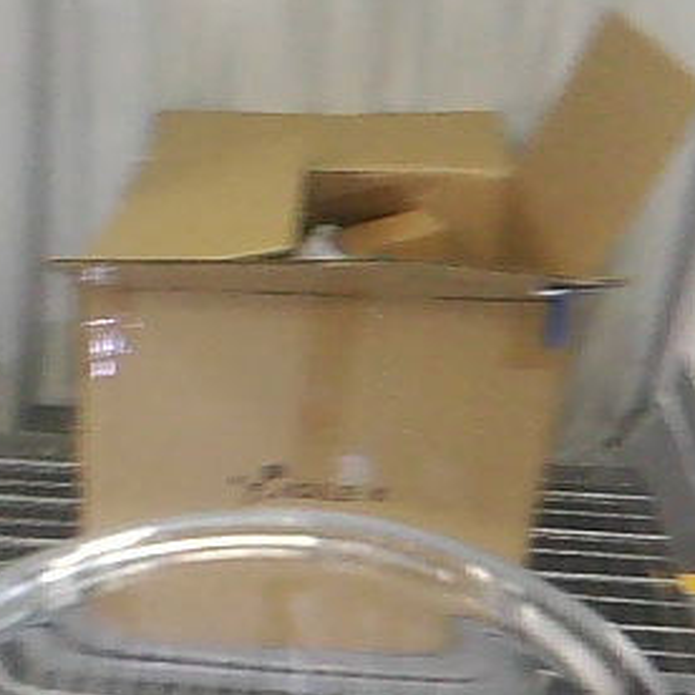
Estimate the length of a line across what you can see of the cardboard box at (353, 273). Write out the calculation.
Actual span: about 43.4 cm
Opposite edges: (87, 255), (592, 291)
Span in the image = sqrt((592 - 87)^2 + (291 - 255)^2) = 506 px
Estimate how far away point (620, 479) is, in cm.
182.2
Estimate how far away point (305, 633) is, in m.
0.129
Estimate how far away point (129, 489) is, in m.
1.346
